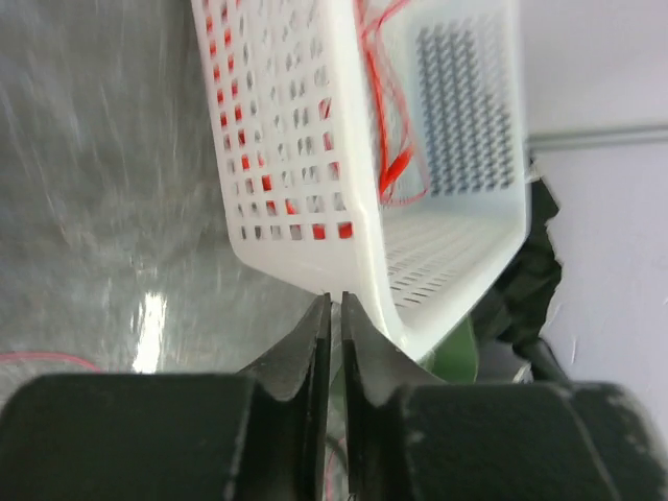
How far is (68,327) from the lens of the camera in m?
0.162

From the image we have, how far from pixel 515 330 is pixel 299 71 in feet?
1.826

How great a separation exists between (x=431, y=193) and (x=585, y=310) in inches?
17.14

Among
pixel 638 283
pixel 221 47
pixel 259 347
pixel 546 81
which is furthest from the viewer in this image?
pixel 638 283

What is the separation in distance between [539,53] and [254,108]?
1.616 feet

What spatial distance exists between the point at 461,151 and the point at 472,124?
2.7 cm

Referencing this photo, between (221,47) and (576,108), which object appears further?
(576,108)

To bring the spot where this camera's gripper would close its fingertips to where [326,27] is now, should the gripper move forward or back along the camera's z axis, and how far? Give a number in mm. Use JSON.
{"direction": "back", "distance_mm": 19}

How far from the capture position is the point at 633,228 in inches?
26.06

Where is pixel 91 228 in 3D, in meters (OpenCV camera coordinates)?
(-0.103, -0.010, 0.168)

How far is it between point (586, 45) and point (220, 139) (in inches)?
19.96

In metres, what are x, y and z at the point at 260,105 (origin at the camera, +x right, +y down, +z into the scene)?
(-0.033, -0.061, 0.171)

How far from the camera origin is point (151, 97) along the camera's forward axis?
18.9 cm

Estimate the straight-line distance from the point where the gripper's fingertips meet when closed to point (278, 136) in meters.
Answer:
0.072

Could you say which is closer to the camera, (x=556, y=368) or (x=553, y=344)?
(x=556, y=368)

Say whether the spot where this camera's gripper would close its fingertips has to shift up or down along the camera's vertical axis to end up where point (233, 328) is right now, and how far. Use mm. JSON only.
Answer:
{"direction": "down", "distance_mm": 26}

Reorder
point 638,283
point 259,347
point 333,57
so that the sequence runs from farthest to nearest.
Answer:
point 638,283
point 259,347
point 333,57

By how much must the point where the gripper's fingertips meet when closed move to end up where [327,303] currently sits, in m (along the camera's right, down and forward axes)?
(-0.002, -0.002, -0.018)

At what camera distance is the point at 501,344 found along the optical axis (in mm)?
637

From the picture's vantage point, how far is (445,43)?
40.7 centimetres

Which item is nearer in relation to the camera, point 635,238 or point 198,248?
point 198,248

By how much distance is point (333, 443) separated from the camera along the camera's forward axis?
117mm

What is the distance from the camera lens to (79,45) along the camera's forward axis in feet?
0.531

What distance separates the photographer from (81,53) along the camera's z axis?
163mm

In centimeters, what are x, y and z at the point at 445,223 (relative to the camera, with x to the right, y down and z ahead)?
(10.0, -2.7, 38.9)

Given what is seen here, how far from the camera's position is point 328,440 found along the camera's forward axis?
89 millimetres

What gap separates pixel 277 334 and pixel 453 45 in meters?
0.332
